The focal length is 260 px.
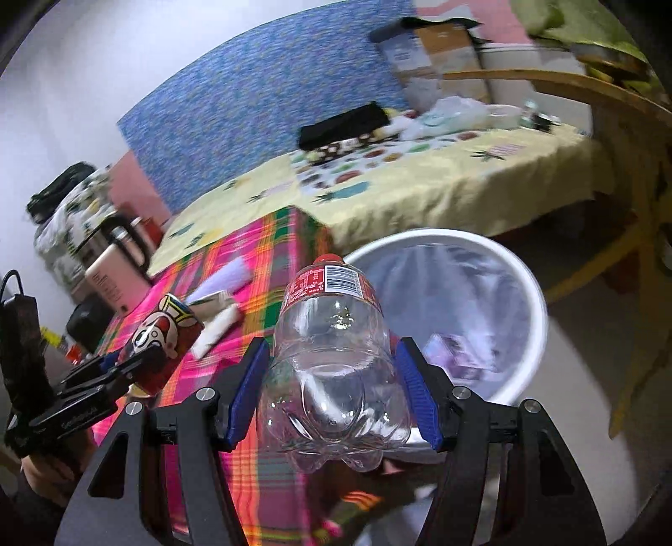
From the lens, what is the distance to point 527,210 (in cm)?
53.9

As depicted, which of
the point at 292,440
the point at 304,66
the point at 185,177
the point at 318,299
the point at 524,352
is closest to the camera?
the point at 292,440

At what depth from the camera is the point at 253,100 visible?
1.123 metres

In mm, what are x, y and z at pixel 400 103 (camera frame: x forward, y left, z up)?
(1194, -415, 1011)

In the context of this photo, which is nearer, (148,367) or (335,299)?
(335,299)

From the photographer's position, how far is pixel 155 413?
0.214 ft

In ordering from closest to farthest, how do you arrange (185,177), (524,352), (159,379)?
1. (524,352)
2. (159,379)
3. (185,177)

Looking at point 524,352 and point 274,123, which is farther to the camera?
point 274,123

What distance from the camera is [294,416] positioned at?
89 millimetres

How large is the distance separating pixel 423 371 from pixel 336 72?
1.515m

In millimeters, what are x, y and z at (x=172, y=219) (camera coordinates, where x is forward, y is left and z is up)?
(1408, 993, 383)

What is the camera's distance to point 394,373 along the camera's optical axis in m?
0.103

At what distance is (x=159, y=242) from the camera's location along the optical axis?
4.287 ft

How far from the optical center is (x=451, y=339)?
0.309 meters

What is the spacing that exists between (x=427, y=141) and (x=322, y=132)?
463 millimetres

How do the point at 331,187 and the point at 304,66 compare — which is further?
the point at 304,66

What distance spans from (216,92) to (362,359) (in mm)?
1567

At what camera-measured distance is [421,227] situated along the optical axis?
58.2 cm

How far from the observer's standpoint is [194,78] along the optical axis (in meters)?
0.971

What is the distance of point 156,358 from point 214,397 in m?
0.137

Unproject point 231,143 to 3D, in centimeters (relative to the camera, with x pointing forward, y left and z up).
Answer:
(126.3, 55.5, 77.8)

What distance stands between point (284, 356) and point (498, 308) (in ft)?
0.844

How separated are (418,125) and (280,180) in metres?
0.628
